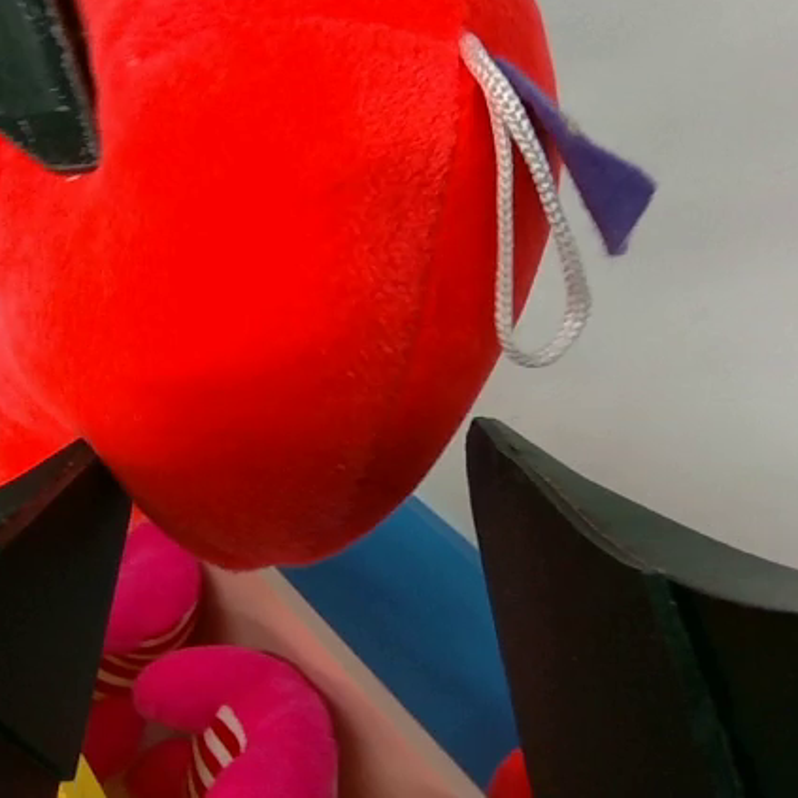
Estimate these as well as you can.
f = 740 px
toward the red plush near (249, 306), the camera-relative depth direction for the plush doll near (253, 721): closer
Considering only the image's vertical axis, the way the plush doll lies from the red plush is down.
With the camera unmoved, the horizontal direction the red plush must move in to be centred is right.
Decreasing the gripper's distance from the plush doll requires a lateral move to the left.
